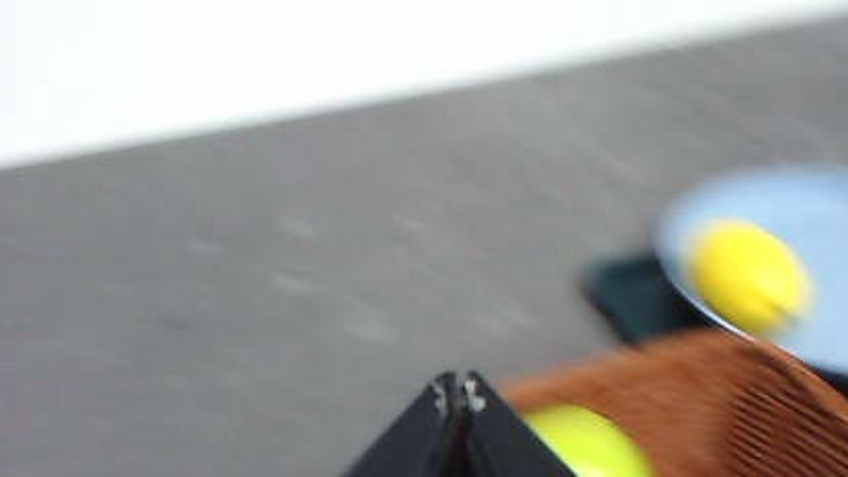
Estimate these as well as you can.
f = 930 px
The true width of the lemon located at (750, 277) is 7 cm.
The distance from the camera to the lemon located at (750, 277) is 51 cm.
